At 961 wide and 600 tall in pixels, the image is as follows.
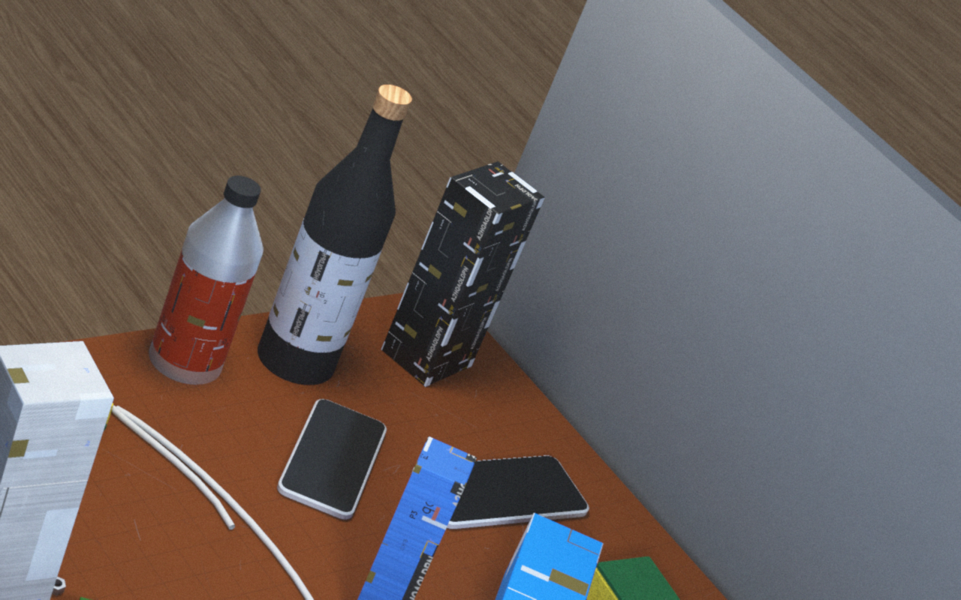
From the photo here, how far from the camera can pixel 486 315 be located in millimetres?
2002

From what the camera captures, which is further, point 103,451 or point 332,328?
point 332,328

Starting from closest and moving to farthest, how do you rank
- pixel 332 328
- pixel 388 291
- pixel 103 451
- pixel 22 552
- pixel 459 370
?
1. pixel 22 552
2. pixel 103 451
3. pixel 332 328
4. pixel 459 370
5. pixel 388 291

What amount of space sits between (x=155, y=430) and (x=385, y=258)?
1530 mm

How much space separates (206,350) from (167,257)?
4.229ft

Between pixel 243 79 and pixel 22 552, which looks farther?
pixel 243 79

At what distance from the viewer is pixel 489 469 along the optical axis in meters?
1.916

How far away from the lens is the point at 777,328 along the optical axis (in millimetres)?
1865

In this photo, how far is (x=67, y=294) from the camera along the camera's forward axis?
2.969m

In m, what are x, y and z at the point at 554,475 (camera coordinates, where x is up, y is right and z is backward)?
(-0.164, 0.069, -1.942)

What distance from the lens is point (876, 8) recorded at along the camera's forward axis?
489.8 cm

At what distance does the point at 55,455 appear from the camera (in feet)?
4.941

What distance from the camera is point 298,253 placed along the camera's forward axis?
1.876 m

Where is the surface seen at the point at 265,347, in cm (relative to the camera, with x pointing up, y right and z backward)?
(-4.4, -20.0, -193.4)

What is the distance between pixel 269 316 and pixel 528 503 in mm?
296

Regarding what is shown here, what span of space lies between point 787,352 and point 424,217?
165.6cm

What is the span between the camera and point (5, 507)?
4.975 feet
